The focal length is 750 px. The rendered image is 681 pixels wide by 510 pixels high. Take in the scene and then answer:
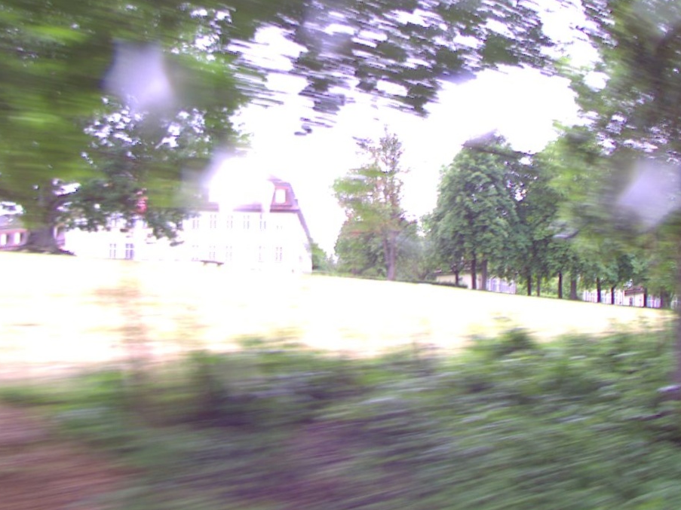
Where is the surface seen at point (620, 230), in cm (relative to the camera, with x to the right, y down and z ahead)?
(503, -42, 1351)

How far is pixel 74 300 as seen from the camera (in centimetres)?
1783

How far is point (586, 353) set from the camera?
9800 mm

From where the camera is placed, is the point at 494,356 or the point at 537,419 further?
the point at 494,356

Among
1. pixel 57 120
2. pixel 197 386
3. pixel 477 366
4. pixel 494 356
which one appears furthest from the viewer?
pixel 494 356

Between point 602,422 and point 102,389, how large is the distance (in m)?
4.96

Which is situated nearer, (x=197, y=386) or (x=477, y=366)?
(x=197, y=386)

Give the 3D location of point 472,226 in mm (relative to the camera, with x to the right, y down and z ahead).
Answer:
(12888, -2596, 73438)

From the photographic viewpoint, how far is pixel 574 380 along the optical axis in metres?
8.79

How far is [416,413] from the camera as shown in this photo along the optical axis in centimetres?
670

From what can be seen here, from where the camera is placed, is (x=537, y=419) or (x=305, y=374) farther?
(x=305, y=374)

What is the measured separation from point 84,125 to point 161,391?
302 centimetres

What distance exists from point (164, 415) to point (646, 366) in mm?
6981

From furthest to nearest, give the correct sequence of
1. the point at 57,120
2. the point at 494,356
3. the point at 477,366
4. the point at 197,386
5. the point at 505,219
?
the point at 505,219
the point at 494,356
the point at 477,366
the point at 57,120
the point at 197,386

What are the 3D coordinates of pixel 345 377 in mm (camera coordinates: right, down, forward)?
(62, 1219, 7696)

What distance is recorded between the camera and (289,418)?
21.8 ft

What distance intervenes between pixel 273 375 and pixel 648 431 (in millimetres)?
3816

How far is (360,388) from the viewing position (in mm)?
7836

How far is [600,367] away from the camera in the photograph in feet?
31.7

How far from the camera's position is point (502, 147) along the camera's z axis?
6.35 m

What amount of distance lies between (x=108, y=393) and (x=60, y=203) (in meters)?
54.4

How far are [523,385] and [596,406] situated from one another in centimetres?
96

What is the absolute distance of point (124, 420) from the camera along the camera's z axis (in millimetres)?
5679
